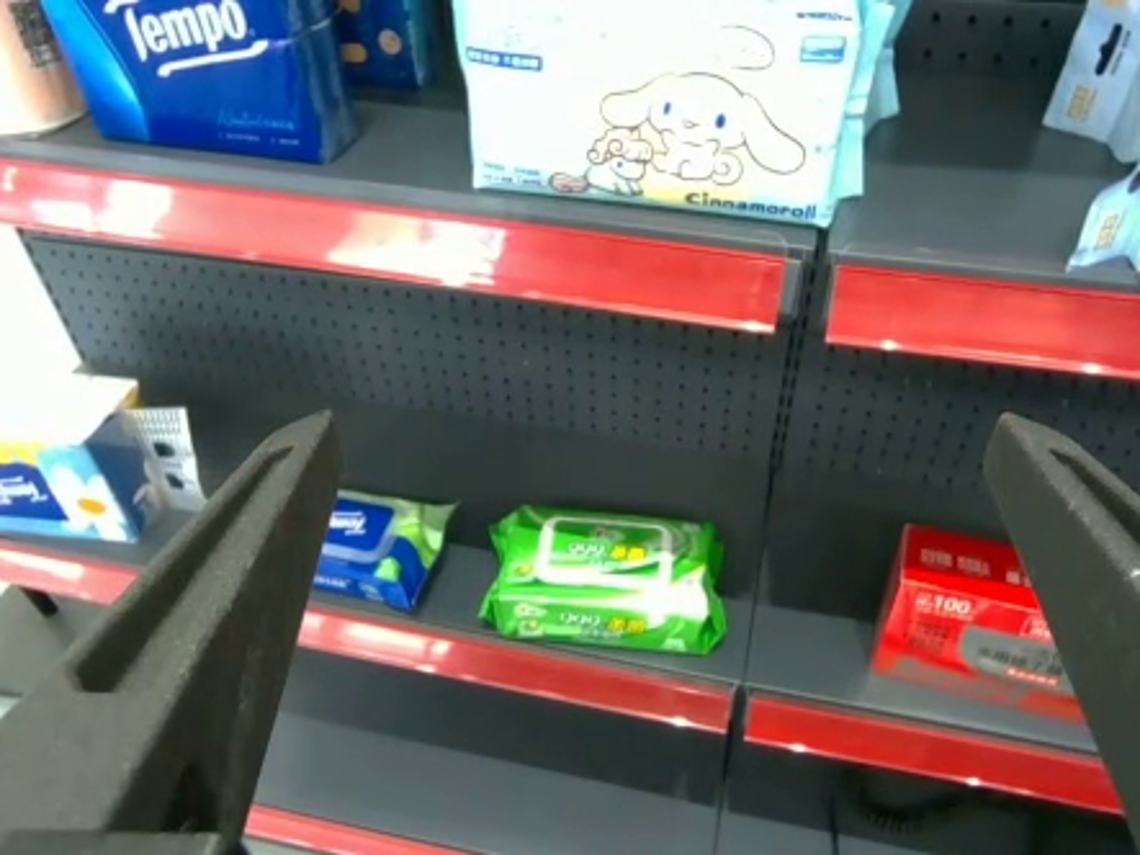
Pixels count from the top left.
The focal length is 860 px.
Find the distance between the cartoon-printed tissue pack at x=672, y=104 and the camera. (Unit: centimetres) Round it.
43 centimetres.
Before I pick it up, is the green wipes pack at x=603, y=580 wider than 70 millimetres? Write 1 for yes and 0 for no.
1
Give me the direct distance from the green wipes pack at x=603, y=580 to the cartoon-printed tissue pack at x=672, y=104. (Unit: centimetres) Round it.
39 centimetres.
